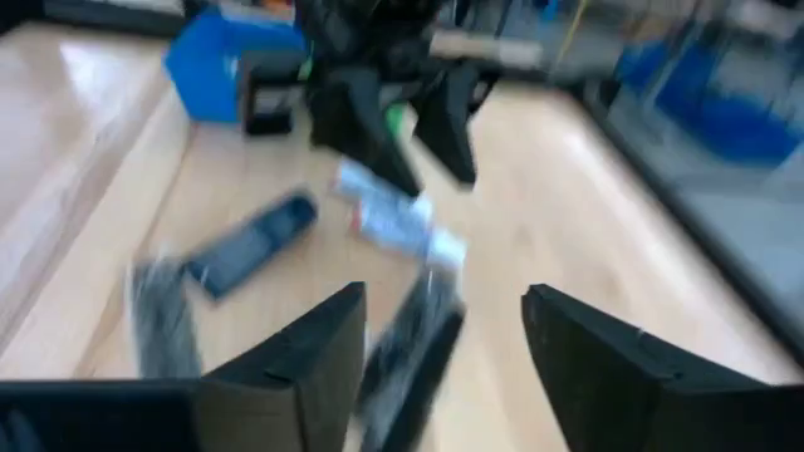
- Please say if the dark packet is on the left or right of the tool.
- left
- How far must the end effector move forward until its tips are level with the white-and-blue tube? Roughly is fine.
- The white-and-blue tube is 22 centimetres ahead.
- What forward advance puts the fingertips level with the dark packet? Roughly is fine.
- Estimated 17 centimetres.
